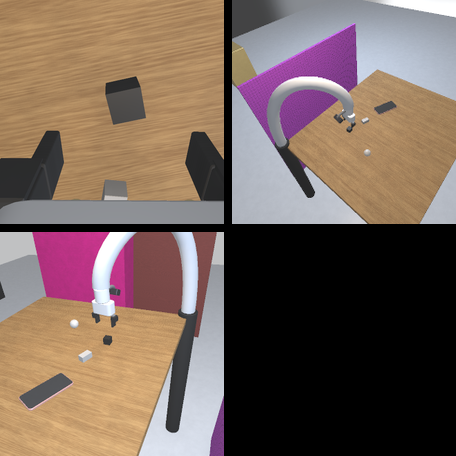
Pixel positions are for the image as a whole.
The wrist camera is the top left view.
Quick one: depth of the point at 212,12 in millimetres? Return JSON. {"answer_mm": 161}
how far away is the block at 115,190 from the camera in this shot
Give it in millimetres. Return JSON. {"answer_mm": 224}
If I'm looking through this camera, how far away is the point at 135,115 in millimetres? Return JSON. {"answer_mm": 169}
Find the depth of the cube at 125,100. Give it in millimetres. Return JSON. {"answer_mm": 163}
